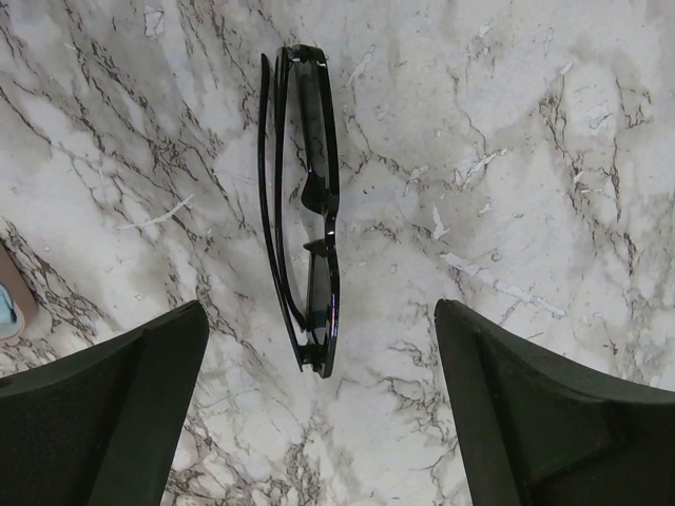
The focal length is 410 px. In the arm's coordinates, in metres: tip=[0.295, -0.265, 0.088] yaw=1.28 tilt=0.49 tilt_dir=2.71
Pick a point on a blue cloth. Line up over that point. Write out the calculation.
Blue cloth: pixel (7, 315)
Where the gripper would land: (317, 251)
Error right in the image: about -0.154 m
Error up in the image: about -0.028 m
Image right, in the arm's axes = (cos(yaw), sin(yaw)) = (cos(1.28), sin(1.28)) = (0.287, 0.958)
Image up, in the arm's axes = (-sin(yaw), cos(yaw)) = (-0.958, 0.287)
Move = error right * image right + error up * image up = -0.154 * (0.287, 0.958) + (-0.028) * (-0.958, 0.287) = (-0.017, -0.156) m
New position = tip + move = (0.295, -0.265) + (-0.017, -0.156) = (0.278, -0.421) m
Length of the move = sqrt((-0.017)^2 + (-0.156)^2) = 0.157 m
Lined up to begin with (within 0.02 m)? 0.157 >= 0.02, so no
